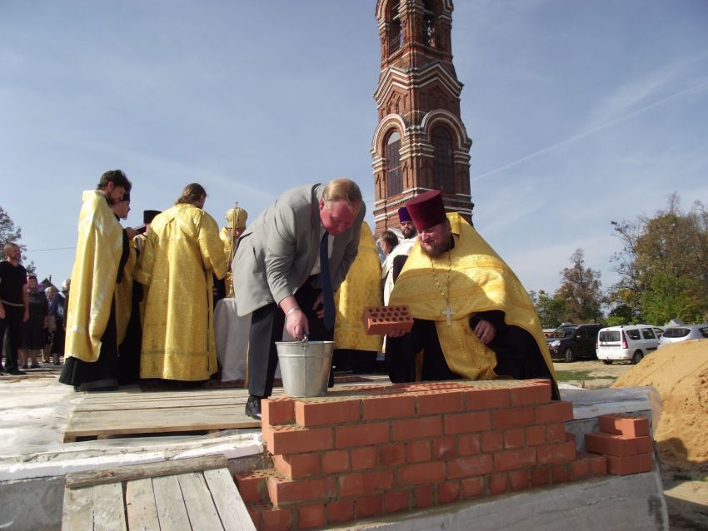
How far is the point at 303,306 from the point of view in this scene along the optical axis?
3305 millimetres

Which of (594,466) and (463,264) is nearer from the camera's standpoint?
(594,466)

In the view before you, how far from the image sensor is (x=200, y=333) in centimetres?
453

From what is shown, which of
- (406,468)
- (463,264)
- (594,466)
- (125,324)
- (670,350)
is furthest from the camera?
(670,350)

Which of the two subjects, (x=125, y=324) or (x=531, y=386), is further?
(x=125, y=324)

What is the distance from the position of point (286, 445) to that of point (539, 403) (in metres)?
1.33

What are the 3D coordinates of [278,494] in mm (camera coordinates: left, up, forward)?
(297, -903, 2193)

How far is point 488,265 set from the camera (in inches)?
138

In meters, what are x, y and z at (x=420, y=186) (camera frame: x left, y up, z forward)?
(-3.49, 4.15, 29.39)

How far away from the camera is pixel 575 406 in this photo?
3.32 metres

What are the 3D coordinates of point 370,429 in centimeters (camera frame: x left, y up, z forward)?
(-7, -69, 236)

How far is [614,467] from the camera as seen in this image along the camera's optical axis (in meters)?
2.97

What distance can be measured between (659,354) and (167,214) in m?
7.78

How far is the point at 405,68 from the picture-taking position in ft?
101

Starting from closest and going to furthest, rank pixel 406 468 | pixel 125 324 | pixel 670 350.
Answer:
pixel 406 468 < pixel 125 324 < pixel 670 350

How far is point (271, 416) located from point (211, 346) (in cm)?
242

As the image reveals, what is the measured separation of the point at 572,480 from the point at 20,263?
793 centimetres

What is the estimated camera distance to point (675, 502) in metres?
4.83

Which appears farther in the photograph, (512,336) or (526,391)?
(512,336)

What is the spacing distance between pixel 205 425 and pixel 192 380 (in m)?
1.89

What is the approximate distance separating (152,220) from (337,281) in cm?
259

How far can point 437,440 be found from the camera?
2.50 m

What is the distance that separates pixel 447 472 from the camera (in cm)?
251
